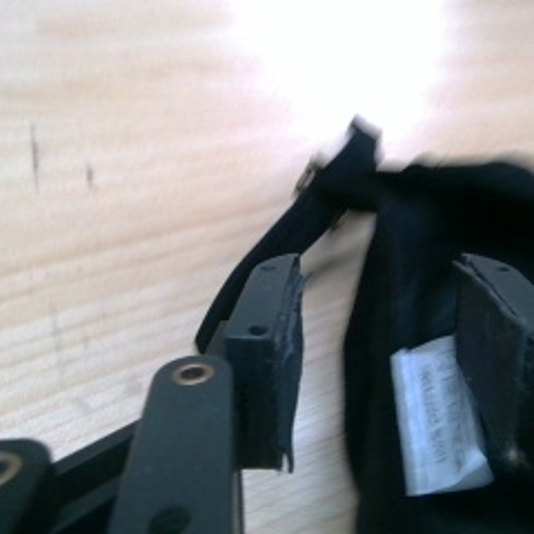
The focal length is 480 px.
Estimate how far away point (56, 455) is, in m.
0.15
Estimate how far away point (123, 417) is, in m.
0.15
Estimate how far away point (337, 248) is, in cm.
20.6
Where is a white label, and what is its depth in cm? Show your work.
Location: (437, 414)
Endpoints: (429, 343), (450, 490)
Apparent span = sqrt((450 - 429)^2 + (490 - 343)^2) = 148 px
Physical span ≈ 3.0 cm
Distance = focal length * physical span / apparent span = 480 * 3.0 / 148 = 9.7 cm
